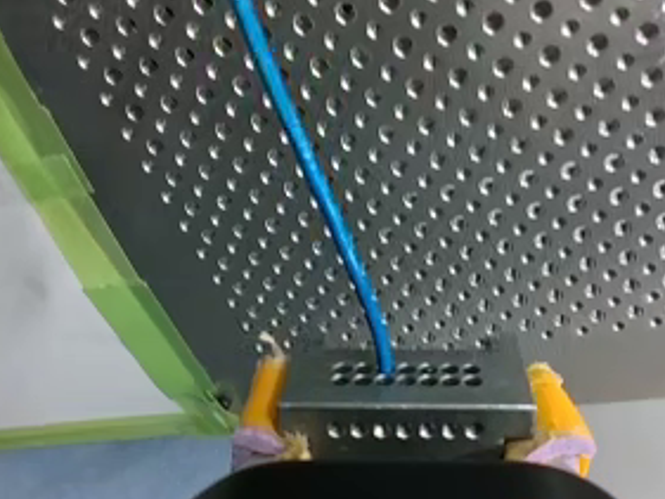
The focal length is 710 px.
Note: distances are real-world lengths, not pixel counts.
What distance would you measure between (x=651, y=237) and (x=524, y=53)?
0.403 feet

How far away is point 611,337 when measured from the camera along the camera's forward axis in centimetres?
39.9

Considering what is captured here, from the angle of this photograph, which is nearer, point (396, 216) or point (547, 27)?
point (547, 27)

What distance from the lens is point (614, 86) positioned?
0.308 metres

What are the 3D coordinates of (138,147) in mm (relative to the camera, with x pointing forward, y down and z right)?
(381, -52, -99)

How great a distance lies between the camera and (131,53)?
34.7 centimetres

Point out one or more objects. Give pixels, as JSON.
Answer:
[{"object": "blue cable", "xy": [301, 154]}]

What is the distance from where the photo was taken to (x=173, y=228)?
412mm

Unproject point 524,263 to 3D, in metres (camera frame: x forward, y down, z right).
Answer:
(0.378, 0.008, 0.104)

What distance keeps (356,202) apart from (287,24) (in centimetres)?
9.6

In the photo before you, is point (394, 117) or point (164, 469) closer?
point (394, 117)

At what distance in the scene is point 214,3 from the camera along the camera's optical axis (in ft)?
1.059

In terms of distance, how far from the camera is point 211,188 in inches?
15.26

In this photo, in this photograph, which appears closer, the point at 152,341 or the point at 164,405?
the point at 152,341

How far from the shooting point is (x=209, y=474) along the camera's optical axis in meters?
0.673

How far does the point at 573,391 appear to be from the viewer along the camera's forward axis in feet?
1.427

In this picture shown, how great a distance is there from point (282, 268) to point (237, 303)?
44 millimetres

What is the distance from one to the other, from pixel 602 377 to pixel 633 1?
0.755 ft
